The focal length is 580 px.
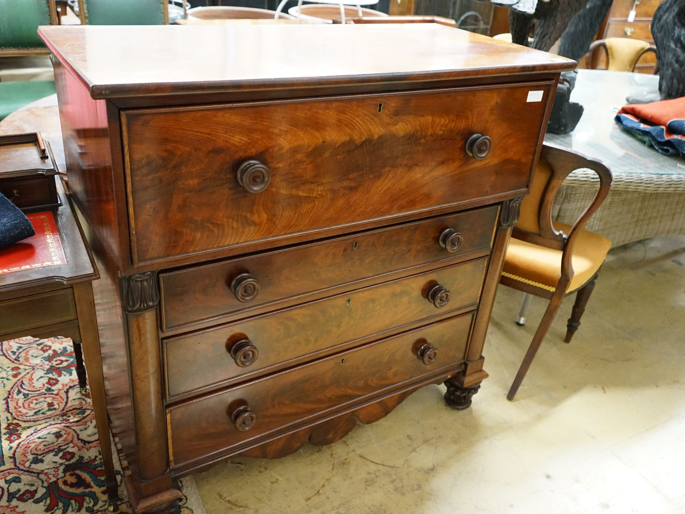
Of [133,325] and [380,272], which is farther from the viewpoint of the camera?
[380,272]

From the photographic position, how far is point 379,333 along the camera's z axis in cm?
156

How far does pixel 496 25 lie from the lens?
5.03 m

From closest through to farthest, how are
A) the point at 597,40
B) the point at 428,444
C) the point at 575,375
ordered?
the point at 428,444 → the point at 575,375 → the point at 597,40

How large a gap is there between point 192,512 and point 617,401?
148 cm

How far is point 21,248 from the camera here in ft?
3.75

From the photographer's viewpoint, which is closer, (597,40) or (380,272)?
(380,272)

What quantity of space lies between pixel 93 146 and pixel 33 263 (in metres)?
0.26

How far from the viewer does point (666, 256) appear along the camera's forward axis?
306 centimetres

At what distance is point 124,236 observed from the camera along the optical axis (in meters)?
1.00

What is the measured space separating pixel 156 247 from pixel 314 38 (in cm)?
70

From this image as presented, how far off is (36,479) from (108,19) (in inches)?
96.7

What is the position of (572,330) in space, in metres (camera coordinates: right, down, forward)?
(0.91, 0.29, 2.32)

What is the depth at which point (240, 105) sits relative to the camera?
1.00 meters

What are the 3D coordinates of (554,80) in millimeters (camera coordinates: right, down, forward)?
(500, -418, 1376)

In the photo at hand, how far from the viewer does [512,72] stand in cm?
126

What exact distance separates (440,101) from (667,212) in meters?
1.56

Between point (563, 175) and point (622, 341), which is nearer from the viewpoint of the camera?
point (563, 175)

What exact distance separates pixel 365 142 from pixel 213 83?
0.35 metres

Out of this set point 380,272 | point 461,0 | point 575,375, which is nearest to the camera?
point 380,272

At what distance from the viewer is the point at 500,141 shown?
1383mm

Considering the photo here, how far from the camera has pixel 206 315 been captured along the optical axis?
1.22 m

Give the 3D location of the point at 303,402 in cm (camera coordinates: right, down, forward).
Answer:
(-10, 38, 153)
